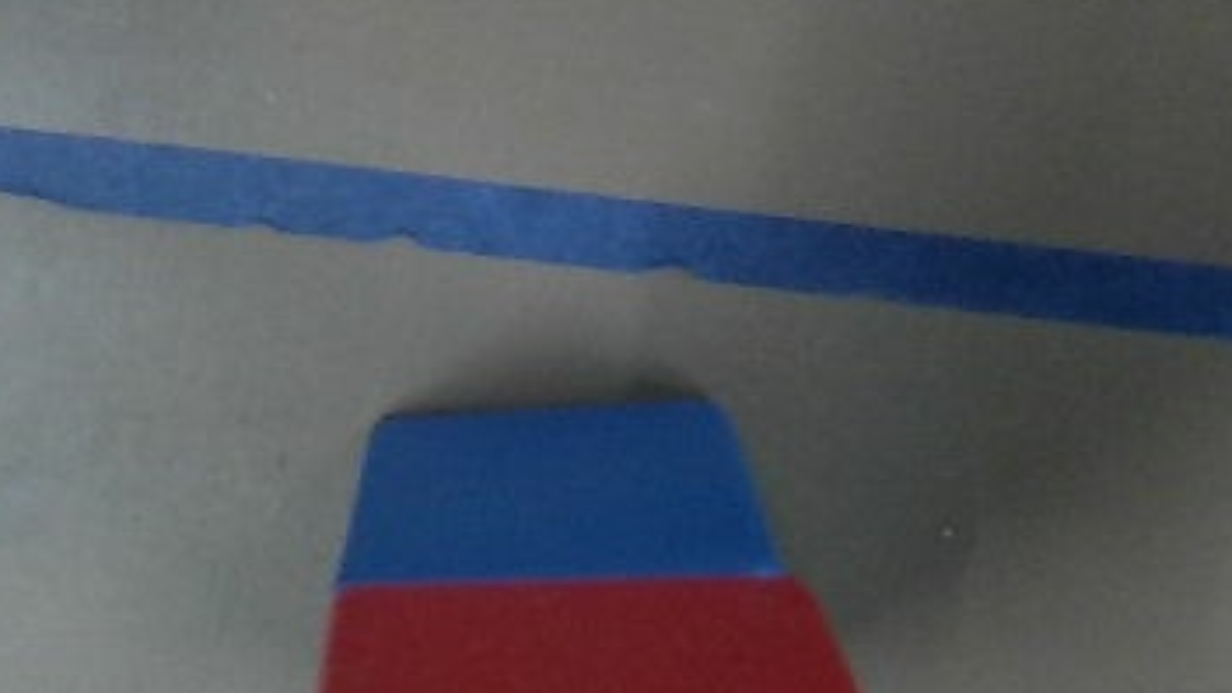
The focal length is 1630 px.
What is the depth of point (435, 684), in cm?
14.9
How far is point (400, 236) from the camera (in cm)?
21.2
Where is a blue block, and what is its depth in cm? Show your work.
Pixel: (610, 488)
Opposite edges: (360, 497), (752, 488)
Size in the image = sqrt((752 - 360)**2 + (497 - 488)**2) = 392 px
Real size ~ 4.6 cm
Distance from the camera = focal length * real size / size in the image = 1630 * 4.6 / 392 = 19.1 cm
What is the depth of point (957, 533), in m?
0.23
